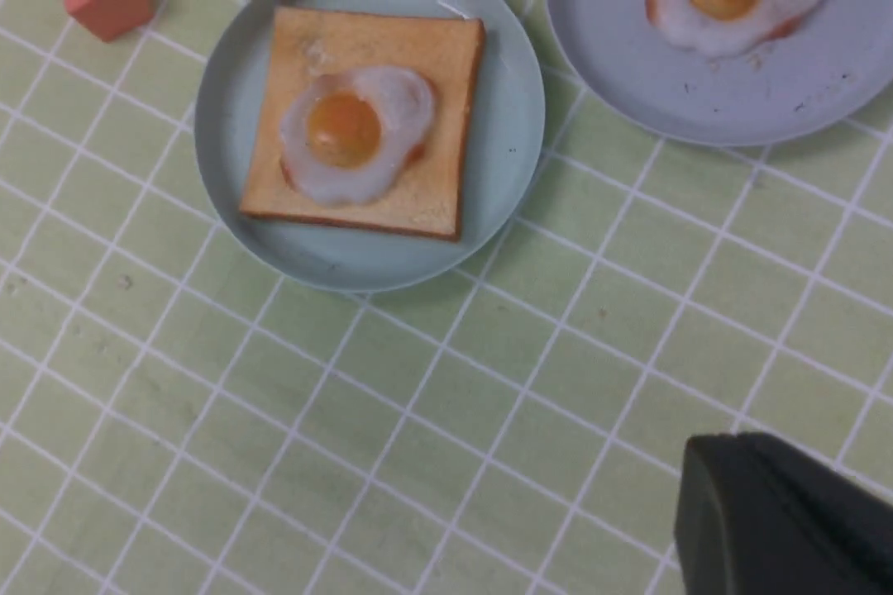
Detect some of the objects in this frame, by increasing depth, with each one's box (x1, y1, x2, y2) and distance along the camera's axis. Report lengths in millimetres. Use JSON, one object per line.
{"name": "bread slice", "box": [241, 7, 485, 241], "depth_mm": 383}
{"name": "fried egg", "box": [279, 65, 436, 205], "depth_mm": 385}
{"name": "light blue plate", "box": [195, 0, 545, 292], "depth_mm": 397}

